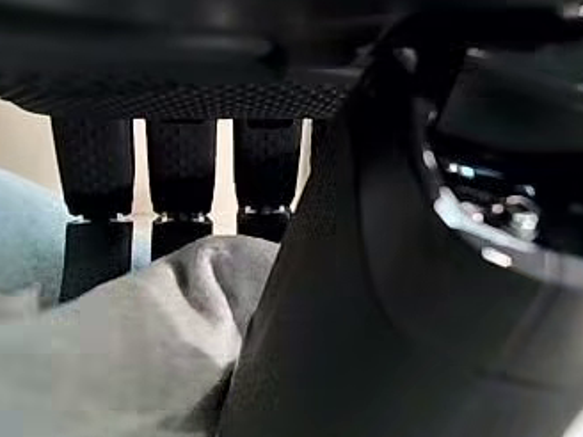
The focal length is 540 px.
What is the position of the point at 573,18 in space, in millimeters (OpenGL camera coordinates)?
(35, 25, -68)

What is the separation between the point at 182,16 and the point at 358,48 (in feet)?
0.076

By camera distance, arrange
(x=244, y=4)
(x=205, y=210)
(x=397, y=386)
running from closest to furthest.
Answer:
1. (x=244, y=4)
2. (x=397, y=386)
3. (x=205, y=210)

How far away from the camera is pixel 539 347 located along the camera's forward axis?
0.071 metres

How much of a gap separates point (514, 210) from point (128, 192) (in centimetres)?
9.3

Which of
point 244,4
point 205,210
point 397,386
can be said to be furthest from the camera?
point 205,210

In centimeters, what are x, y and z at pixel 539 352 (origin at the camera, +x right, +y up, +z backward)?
(3.1, -1.6, -7.2)

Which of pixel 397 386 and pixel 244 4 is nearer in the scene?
pixel 244 4

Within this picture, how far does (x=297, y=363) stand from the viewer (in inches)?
3.67

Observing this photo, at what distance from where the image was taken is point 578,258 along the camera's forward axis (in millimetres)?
66

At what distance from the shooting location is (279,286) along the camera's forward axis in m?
0.096

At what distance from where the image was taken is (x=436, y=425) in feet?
0.271

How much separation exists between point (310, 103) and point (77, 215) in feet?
0.246

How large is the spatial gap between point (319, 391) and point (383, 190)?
0.037 m

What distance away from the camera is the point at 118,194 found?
0.427 ft

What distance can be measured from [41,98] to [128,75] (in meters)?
0.022

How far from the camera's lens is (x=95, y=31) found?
0.057m

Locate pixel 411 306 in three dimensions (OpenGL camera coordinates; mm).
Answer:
(16, -11, -74)

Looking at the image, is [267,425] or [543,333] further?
[267,425]

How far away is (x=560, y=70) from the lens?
0.226 ft

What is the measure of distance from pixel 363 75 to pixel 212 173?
68 millimetres

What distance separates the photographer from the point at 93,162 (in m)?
0.120
